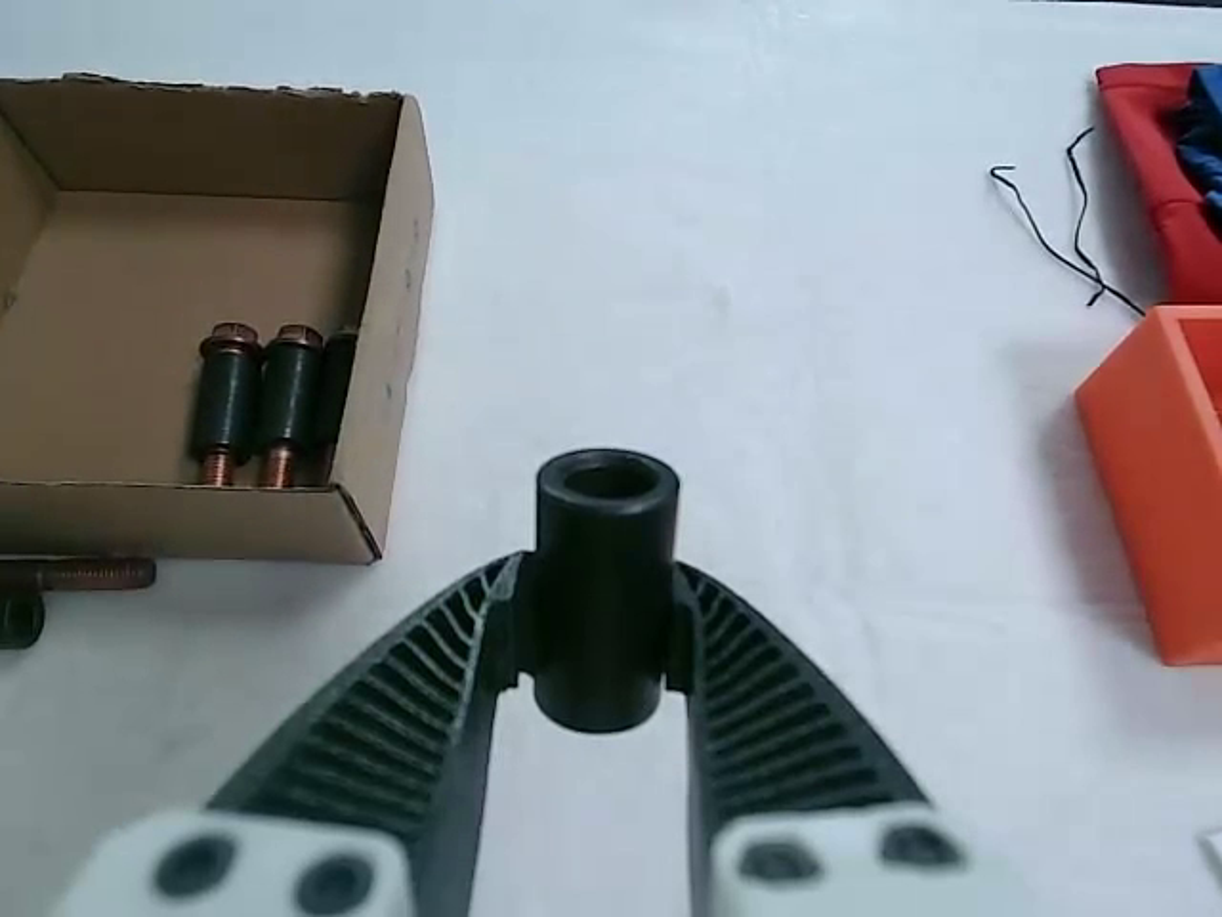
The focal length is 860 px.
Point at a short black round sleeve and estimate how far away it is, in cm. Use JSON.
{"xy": [606, 575], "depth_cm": 12.2}
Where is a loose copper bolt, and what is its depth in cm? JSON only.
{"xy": [77, 570], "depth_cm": 25.7}
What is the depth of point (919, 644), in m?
0.269
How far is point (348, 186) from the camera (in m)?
0.330
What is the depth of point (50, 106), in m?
0.297
